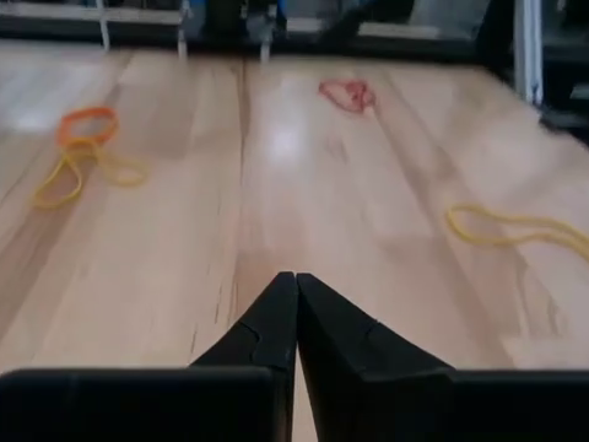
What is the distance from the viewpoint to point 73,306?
19.7 centimetres

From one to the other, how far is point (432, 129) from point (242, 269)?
0.877 feet

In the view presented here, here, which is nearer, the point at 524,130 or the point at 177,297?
the point at 177,297

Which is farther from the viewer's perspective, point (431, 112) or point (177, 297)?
point (431, 112)

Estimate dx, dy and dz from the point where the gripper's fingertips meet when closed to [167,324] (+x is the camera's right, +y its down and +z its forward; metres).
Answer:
(-0.065, 0.032, 0.086)

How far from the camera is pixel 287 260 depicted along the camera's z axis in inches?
9.50

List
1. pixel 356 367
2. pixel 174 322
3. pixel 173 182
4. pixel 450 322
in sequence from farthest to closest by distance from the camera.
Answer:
pixel 173 182
pixel 450 322
pixel 174 322
pixel 356 367

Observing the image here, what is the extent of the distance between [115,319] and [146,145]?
0.582 ft

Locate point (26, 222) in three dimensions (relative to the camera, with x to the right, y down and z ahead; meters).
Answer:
(-0.172, 0.001, 0.240)

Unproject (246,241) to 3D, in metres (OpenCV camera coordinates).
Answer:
(-0.031, 0.013, 0.251)

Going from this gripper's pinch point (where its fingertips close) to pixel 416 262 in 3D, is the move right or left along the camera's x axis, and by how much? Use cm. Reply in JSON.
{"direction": "right", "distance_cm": 7.5}

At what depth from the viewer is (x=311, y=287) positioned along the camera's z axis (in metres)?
0.10

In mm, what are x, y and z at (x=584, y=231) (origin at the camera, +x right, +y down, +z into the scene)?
(206, 8, 299)

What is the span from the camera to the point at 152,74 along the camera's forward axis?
17.51 inches

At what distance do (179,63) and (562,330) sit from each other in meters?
0.46

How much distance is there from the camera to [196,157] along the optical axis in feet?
1.05

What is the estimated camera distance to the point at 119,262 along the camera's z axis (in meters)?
0.22

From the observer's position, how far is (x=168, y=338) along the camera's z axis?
0.625 ft

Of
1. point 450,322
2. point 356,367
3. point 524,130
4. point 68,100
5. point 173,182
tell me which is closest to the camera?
point 356,367

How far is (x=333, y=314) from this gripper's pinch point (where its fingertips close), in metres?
0.03

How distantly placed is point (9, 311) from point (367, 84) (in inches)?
16.81

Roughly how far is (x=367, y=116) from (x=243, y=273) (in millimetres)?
252

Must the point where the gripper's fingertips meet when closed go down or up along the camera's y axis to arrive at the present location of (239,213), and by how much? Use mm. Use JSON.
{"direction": "up", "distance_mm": 26}

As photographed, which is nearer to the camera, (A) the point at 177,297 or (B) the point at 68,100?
(A) the point at 177,297

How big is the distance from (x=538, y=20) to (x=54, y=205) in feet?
1.87

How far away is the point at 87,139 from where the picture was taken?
1.044 ft

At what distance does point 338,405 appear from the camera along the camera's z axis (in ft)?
0.22
